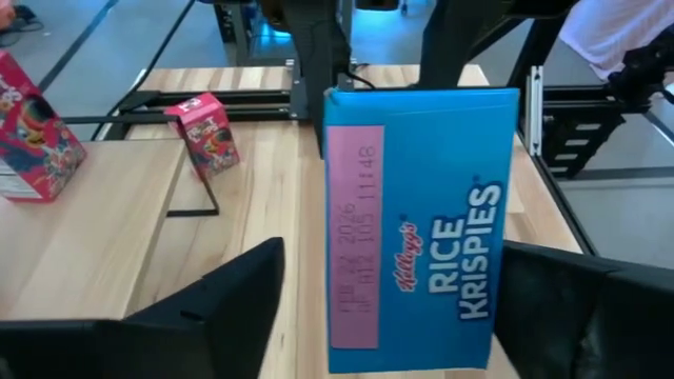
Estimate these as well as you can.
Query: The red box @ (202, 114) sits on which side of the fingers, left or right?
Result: The side of the gripper that the red box @ (202, 114) is on is the left.
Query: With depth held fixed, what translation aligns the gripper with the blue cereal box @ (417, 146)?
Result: The planar move that aligns the end effector with the blue cereal box @ (417, 146) is 8 mm to the right and 39 mm up.
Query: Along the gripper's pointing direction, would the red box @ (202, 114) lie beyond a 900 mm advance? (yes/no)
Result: No
